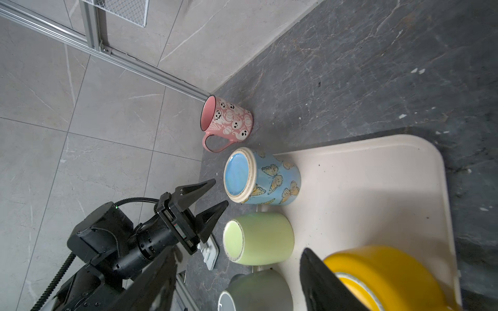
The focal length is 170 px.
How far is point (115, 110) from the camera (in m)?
0.63
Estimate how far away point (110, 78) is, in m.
0.63
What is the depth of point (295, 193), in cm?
30.6
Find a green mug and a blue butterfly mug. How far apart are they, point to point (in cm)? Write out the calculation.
Green mug: at (258, 234), depth ~ 26.8 cm
Blue butterfly mug: at (261, 179), depth ~ 25.8 cm
Gap across the image ~ 8.1 cm
Depth gap = 26.8 - 25.8 = 1.0 cm
Distance = sqrt(gap across the image**2 + depth gap**2) = sqrt(8.1**2 + 1.0**2) = 8.2 cm
